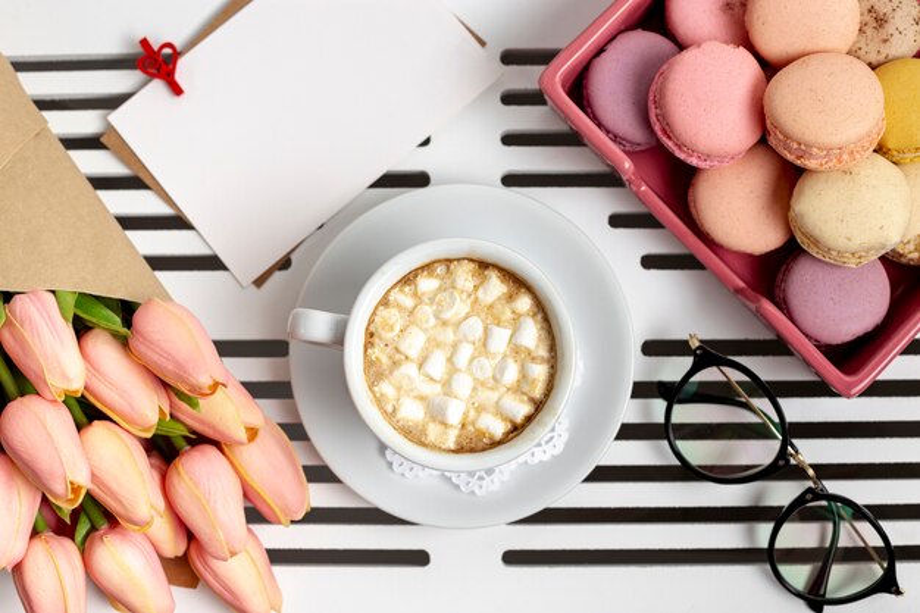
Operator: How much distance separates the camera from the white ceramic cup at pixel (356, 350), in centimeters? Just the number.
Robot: 58.0
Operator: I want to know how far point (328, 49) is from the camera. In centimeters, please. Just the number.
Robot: 64.5
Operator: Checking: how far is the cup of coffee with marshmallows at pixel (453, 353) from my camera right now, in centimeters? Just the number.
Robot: 58.8
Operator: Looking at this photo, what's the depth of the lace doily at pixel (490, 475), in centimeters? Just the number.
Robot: 62.3
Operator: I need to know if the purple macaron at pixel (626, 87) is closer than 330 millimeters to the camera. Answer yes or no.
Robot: No.
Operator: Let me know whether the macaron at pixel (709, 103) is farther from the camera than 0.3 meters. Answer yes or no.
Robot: Yes.
